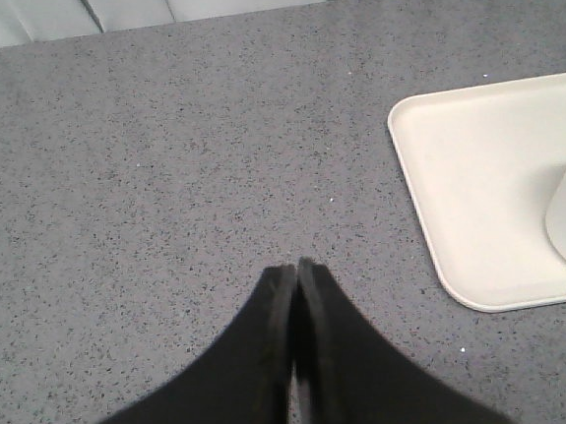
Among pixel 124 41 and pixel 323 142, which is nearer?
pixel 323 142

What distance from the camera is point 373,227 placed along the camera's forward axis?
1.304ft

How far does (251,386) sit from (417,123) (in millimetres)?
421

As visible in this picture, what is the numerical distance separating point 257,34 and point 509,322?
408 millimetres

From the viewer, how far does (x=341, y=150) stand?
0.449 m

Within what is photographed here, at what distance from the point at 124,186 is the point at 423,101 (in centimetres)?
29.5

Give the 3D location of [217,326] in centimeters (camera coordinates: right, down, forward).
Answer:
(-4.9, 8.4, 36.5)

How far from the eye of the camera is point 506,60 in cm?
49.0

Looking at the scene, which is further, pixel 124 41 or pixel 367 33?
pixel 124 41

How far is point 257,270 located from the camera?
388 millimetres

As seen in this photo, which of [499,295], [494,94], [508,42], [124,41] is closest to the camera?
[499,295]

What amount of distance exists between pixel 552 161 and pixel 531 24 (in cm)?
19.9

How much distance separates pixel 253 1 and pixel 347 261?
0.367 meters

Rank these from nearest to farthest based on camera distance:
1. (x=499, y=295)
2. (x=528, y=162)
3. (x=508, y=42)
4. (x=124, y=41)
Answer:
(x=499, y=295) → (x=528, y=162) → (x=508, y=42) → (x=124, y=41)

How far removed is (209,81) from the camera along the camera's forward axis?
52.5cm

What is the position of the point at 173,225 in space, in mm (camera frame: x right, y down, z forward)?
(-94, 12, 421)

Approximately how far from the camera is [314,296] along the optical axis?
10.2 cm

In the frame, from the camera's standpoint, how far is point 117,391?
348 mm

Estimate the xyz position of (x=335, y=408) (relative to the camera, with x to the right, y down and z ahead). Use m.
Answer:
(0.007, 0.026, 0.064)

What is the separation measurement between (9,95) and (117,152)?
0.568 feet

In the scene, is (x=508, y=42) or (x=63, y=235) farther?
(x=508, y=42)

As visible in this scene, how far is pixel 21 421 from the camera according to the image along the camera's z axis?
1.128ft

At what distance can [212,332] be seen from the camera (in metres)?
0.363
